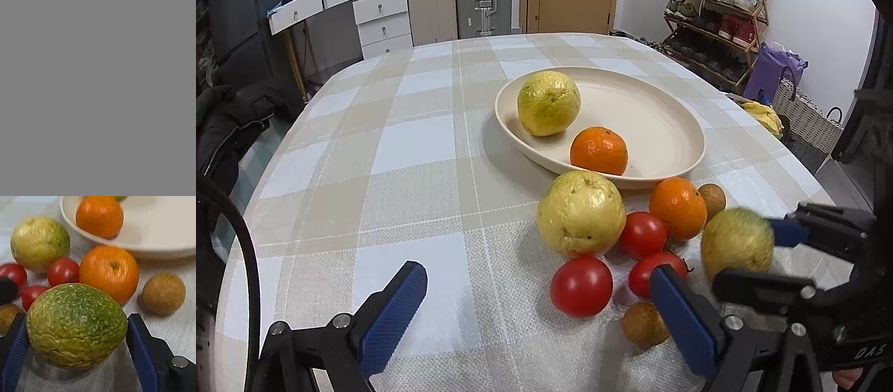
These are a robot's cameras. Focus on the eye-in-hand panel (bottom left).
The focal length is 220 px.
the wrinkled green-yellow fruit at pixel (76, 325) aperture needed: 4.5 cm.
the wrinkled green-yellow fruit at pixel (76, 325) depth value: 9.5 cm.
